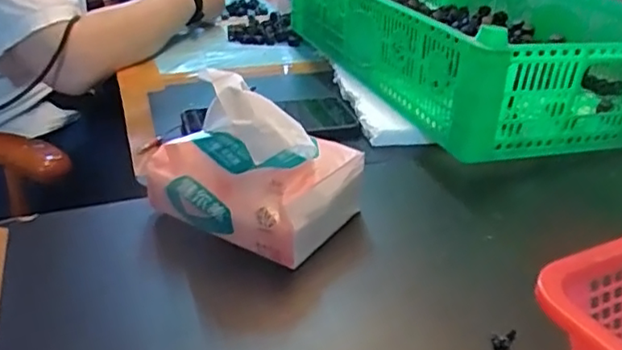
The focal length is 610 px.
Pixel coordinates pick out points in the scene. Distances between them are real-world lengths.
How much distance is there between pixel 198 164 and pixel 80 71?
383mm

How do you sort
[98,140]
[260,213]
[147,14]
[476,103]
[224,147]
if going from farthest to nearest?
[98,140]
[147,14]
[476,103]
[224,147]
[260,213]

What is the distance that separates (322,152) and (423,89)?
19.3cm

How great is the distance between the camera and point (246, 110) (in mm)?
407

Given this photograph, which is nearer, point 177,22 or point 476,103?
point 476,103

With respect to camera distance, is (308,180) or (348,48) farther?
(348,48)

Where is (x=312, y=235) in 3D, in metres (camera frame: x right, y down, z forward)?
(0.001, 0.041, 0.411)

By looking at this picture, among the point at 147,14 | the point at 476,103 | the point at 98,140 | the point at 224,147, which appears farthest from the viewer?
the point at 98,140

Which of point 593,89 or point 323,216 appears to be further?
point 593,89

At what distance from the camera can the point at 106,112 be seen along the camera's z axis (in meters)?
0.933

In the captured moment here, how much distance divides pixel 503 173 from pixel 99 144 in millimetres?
642

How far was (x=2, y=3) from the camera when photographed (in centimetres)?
69.5

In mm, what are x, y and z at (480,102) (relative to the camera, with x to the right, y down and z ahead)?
(138, -59, 494)

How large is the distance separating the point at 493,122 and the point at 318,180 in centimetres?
18.1

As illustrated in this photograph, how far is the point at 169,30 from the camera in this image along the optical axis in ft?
2.914

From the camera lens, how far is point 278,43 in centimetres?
89.3

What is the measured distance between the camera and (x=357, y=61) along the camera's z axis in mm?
713

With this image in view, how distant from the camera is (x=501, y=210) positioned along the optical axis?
472mm

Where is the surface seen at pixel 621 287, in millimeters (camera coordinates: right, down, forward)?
(158, 57, 308)

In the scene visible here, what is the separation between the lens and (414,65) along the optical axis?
58.8 cm

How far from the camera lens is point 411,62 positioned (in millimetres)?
593

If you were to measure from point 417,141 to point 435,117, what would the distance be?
2.8cm

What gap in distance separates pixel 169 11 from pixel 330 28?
25.1 centimetres
